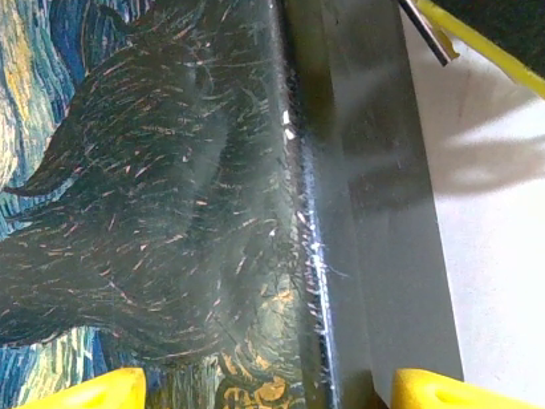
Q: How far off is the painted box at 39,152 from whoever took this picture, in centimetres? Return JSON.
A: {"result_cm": 11.5}
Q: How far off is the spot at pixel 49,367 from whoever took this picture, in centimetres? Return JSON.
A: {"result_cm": 10.8}
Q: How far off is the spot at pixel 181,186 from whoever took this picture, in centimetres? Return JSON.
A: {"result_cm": 9.4}
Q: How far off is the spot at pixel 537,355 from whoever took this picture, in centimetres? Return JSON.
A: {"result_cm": 13.7}
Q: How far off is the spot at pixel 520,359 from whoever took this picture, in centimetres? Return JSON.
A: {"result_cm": 13.9}
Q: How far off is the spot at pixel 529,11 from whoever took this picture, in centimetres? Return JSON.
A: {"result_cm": 8.0}
